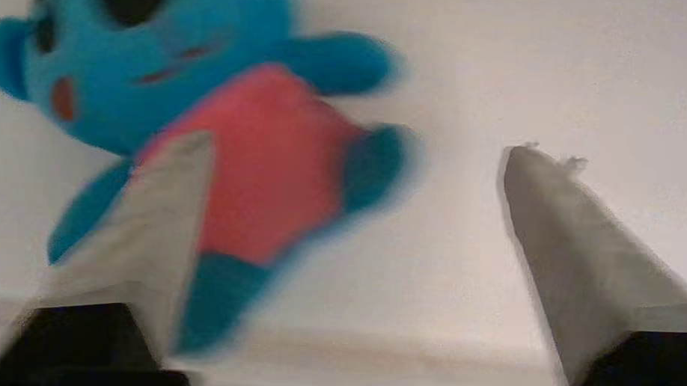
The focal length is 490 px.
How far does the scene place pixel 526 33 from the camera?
309mm

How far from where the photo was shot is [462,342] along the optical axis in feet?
0.833

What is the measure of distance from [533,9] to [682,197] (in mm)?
145

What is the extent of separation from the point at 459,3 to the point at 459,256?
159 mm

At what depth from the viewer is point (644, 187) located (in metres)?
0.297

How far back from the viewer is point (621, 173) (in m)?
0.296

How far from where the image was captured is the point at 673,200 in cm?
29.8

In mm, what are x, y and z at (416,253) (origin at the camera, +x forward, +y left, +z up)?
(260, -37, -31)

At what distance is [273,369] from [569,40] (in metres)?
0.266

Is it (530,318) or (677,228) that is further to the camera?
(677,228)

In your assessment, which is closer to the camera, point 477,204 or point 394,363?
point 394,363

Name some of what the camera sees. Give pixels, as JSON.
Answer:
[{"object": "teal monster", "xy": [193, 97]}]

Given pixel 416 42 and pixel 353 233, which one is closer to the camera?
pixel 353 233

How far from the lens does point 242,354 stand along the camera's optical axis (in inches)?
9.25

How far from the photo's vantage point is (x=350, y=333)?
0.801 ft

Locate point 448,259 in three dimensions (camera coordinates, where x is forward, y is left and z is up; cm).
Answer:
(26.2, -5.5, -3.5)

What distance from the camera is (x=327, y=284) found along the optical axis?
247 millimetres

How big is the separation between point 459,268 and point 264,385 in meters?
0.115
